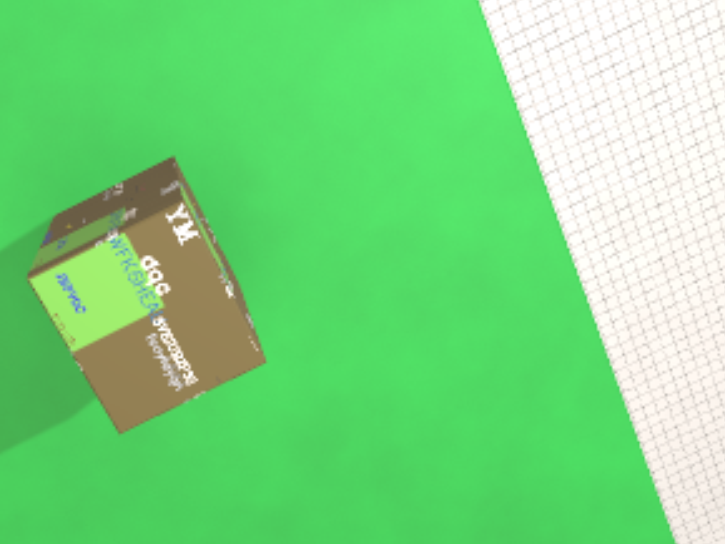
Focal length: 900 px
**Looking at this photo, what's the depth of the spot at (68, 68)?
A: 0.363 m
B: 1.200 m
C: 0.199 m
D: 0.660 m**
A

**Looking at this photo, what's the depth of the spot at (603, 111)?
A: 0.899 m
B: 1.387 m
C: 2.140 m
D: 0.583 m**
B

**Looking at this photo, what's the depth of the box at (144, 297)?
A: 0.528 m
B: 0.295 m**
B

